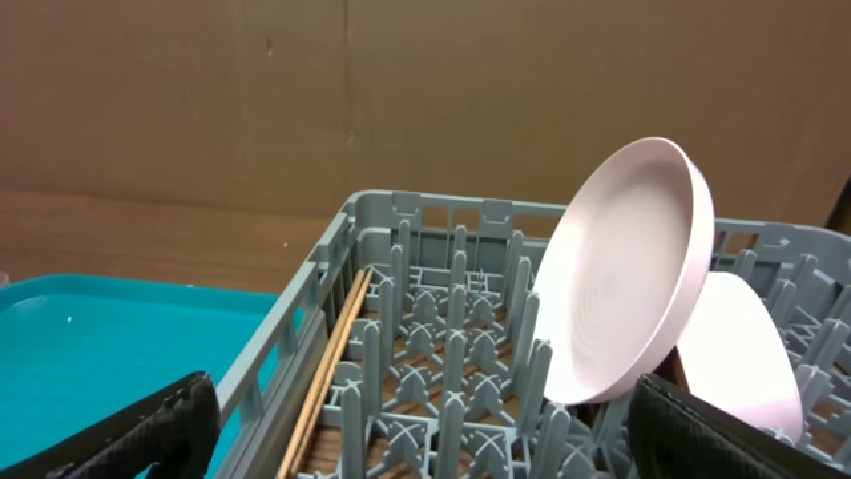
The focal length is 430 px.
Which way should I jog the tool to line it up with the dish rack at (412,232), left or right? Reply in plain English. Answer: Pretty sure it's left.
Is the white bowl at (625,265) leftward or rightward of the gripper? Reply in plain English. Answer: right
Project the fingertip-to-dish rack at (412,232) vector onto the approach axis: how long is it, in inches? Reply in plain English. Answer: Around 13.8 inches to go.
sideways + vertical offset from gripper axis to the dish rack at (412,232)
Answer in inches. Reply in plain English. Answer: To line the gripper up with the dish rack at (412,232) in its own frame, it should move 0.5 inches to the left and 4.5 inches down.
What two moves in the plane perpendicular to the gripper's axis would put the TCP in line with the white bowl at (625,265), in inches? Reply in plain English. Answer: Move 5.3 inches to the right and 2.5 inches down.
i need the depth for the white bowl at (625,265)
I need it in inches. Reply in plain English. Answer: About 11.3 inches.
